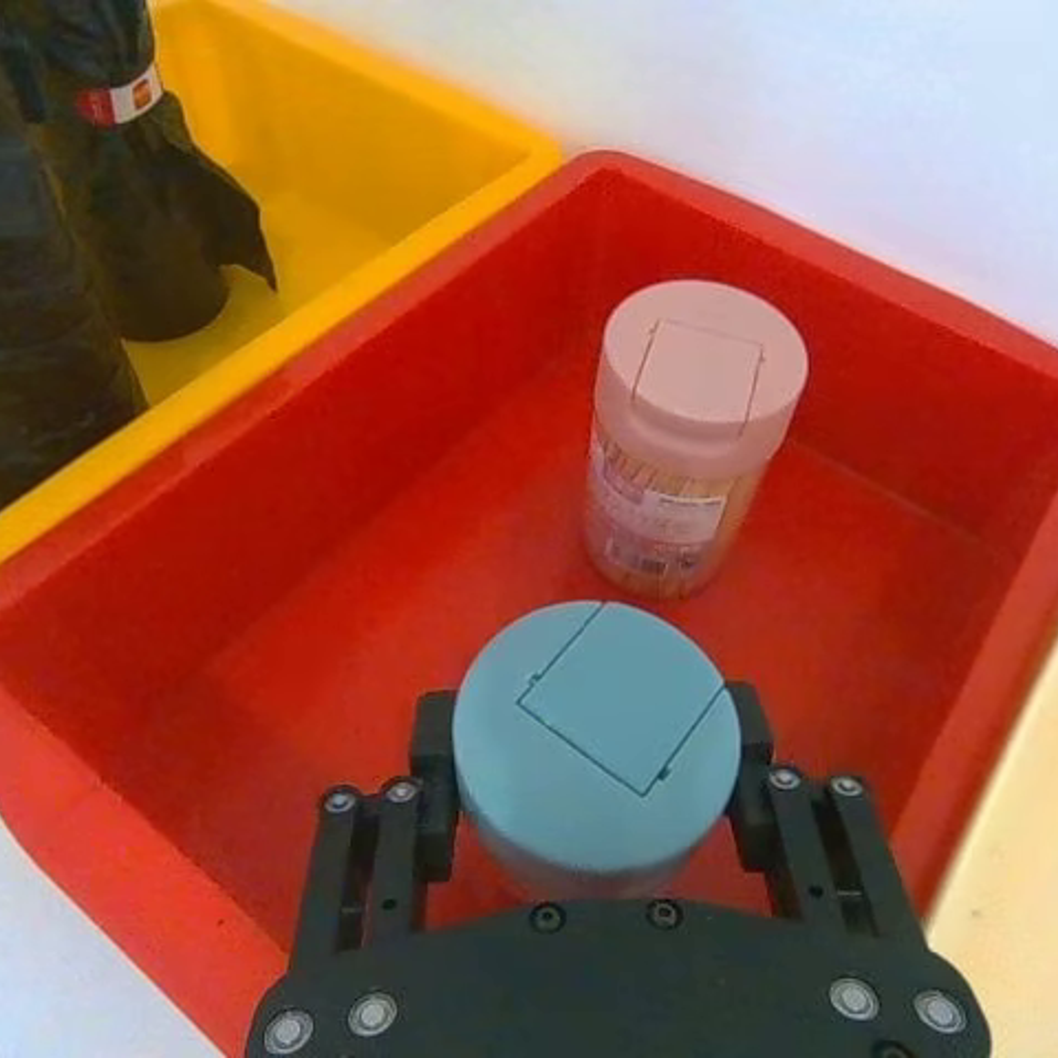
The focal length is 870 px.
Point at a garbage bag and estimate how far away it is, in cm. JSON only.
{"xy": [3, 369], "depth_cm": 20.5}
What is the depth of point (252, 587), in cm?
23.4
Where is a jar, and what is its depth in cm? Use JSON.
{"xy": [704, 369], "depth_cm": 20.4}
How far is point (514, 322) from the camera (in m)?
0.276
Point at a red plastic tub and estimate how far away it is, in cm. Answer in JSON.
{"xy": [212, 649], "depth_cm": 23.5}
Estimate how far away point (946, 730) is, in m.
0.165
